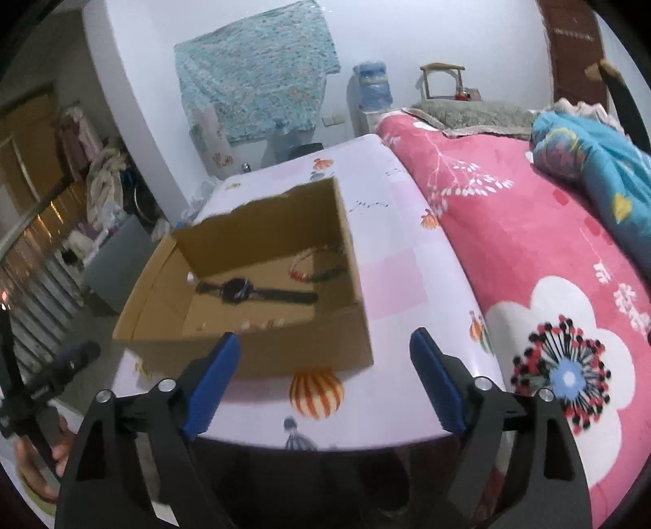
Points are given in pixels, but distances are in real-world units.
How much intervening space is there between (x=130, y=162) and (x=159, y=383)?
229.7cm

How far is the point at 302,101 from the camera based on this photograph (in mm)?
1686

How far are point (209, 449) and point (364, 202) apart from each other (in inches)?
18.39

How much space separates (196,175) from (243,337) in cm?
207.2

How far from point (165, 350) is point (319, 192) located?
27.6 cm

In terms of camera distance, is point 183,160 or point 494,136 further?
point 183,160

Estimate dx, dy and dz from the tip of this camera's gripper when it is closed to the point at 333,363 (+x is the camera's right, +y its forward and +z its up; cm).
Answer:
(0.9, 10.3, -5.5)

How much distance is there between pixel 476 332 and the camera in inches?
8.55

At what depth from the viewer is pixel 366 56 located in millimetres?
1412

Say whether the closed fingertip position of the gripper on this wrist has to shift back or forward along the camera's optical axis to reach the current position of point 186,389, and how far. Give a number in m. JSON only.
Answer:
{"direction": "back", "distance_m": 0.062}

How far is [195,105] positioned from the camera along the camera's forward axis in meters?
1.601

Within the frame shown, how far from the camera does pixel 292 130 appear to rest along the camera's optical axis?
1781mm

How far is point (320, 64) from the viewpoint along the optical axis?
146.6 cm

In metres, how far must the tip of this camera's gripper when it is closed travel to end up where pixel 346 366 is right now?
0.131

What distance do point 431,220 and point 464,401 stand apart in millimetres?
343

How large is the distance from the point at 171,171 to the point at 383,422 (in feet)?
6.372

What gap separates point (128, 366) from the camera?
12.74 inches

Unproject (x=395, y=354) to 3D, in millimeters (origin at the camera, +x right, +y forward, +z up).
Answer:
(77, 249, -91)

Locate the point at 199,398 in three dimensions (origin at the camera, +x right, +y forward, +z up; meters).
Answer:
(-0.040, 0.067, -0.043)

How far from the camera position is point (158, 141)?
1.330 m

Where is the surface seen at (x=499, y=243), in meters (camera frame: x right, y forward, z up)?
(0.226, 0.261, 0.033)

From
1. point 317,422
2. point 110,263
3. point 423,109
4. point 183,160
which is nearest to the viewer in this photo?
point 317,422

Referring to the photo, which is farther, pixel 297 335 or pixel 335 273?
pixel 335 273

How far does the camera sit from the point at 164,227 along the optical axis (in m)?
1.783

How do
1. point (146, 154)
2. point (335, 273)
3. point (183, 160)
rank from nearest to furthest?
point (335, 273)
point (146, 154)
point (183, 160)

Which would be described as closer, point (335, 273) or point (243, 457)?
point (243, 457)

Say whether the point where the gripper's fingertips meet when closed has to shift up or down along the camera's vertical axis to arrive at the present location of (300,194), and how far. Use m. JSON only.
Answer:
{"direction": "up", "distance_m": 0.142}
